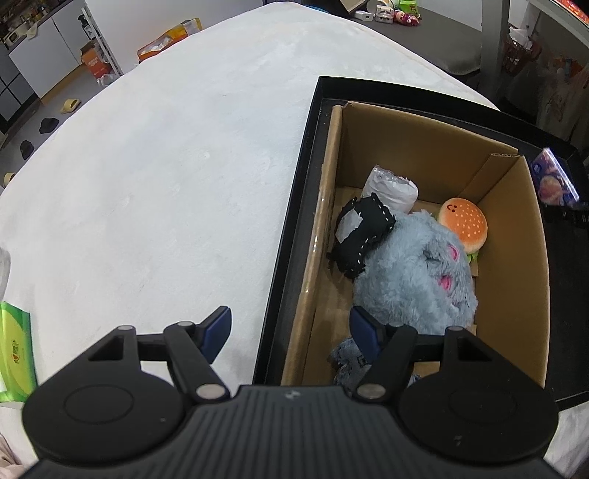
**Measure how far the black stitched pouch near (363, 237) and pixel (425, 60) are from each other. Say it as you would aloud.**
thirty-seven centimetres

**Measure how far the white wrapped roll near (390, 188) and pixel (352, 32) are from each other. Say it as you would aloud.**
forty centimetres

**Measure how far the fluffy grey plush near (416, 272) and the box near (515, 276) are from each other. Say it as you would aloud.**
nine centimetres

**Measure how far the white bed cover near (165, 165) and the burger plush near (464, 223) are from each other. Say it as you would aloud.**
thirty-two centimetres

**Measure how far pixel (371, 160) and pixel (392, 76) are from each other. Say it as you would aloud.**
twenty-three centimetres

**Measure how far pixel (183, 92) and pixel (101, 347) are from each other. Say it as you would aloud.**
forty-one centimetres

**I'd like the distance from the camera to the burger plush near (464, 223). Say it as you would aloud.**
nineteen centimetres

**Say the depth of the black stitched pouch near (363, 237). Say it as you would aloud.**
eighteen centimetres

